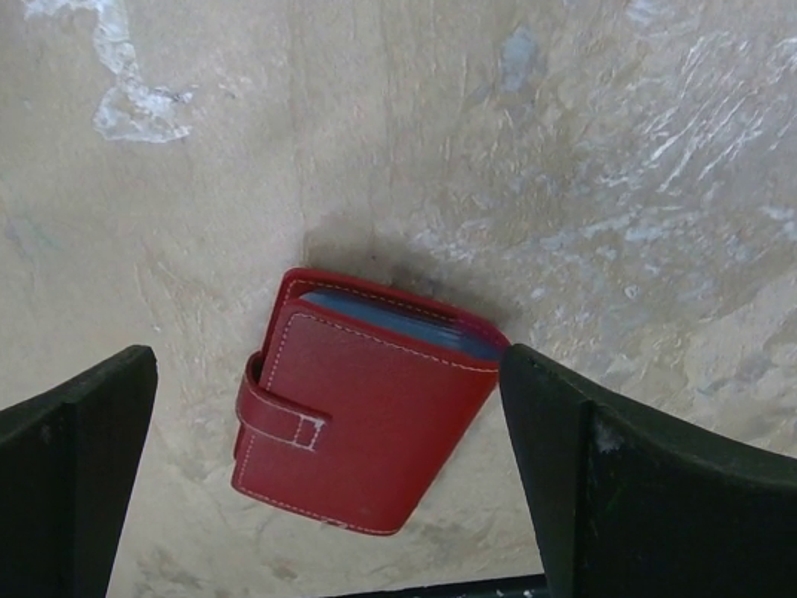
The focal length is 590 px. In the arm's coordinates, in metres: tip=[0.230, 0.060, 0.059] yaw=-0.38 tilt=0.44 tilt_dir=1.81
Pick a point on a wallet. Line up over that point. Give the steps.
Wallet: at (369, 380)
Spot straight below the gripper: (364, 275)
Gap right in the picture ~ 0.005 m
Gap up in the picture ~ -0.027 m
Picture right, in the arm's axes = (cos(yaw), sin(yaw)) = (cos(-0.38), sin(-0.38)) = (0.929, -0.371)
Picture up, in the arm's axes = (-sin(yaw), cos(yaw)) = (0.371, 0.929)
Move = gap right * picture right + gap up * picture up = 0.005 * (0.929, -0.371) + (-0.027) * (0.371, 0.929) = (-0.005, -0.027) m
Target = tip + move = (0.230, 0.060) + (-0.005, -0.027) = (0.225, 0.033) m
Length of the move = sqrt((-0.005)**2 + (-0.027)**2) = 0.027 m
Lined up to begin with (within 0.02 m)? 0.027 >= 0.02, so no
